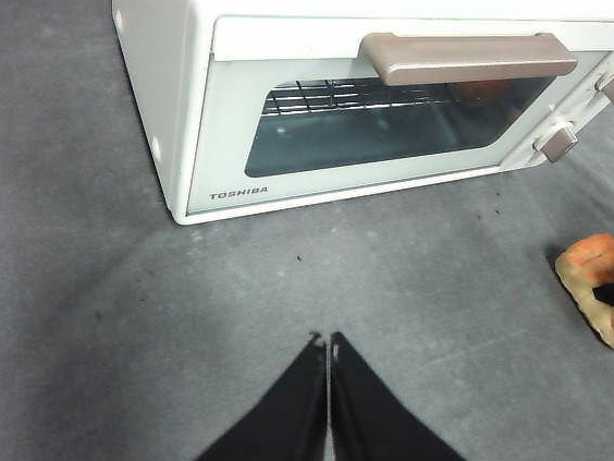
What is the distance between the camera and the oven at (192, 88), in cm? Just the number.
24.0
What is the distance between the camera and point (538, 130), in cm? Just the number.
41.9
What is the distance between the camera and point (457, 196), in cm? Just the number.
47.2
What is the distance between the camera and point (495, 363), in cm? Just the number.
38.8
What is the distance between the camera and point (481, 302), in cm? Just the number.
41.5
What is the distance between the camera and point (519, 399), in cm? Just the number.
37.8
